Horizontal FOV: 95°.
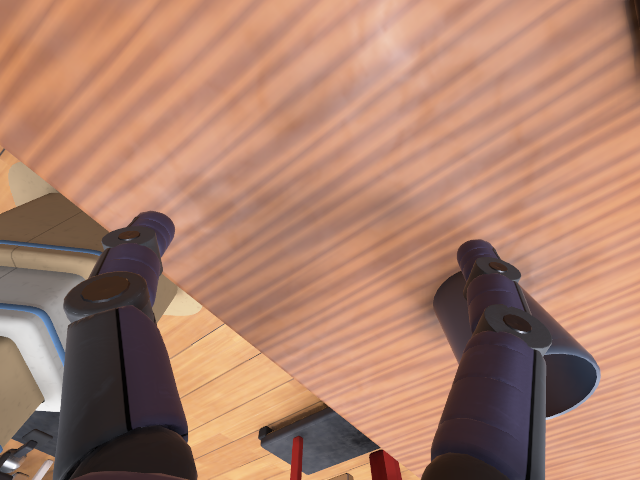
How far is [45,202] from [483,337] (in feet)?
3.28

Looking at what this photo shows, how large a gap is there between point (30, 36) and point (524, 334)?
29.5 centimetres

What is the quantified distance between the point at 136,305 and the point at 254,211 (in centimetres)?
16.0

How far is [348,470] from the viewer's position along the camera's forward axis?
195.5cm

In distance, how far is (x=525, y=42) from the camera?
0.589 ft

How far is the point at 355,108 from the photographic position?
19.8 cm

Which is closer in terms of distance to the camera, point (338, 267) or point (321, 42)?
point (321, 42)

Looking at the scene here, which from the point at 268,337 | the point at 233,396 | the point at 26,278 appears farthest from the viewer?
the point at 233,396

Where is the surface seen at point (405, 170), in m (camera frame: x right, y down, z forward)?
(0.064, -0.052, 0.218)

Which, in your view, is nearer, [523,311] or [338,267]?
[523,311]

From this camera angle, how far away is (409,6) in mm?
171

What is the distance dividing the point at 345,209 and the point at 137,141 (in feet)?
0.53

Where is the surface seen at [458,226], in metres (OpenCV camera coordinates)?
(0.115, -0.011, 0.241)

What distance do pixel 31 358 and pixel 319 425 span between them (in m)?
1.36

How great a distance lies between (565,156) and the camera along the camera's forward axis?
8.40 inches

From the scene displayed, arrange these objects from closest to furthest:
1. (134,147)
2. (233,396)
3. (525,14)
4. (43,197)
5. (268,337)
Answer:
(525,14) → (134,147) → (268,337) → (43,197) → (233,396)

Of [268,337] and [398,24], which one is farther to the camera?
[268,337]

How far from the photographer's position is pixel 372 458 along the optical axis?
160.9 centimetres

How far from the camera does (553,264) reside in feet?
0.85

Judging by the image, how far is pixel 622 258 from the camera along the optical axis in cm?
25.6

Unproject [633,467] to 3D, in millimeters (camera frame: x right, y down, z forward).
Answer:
(472, 343, 438)

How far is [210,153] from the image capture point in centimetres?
21.2

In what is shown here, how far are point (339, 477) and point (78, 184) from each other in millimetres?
1471
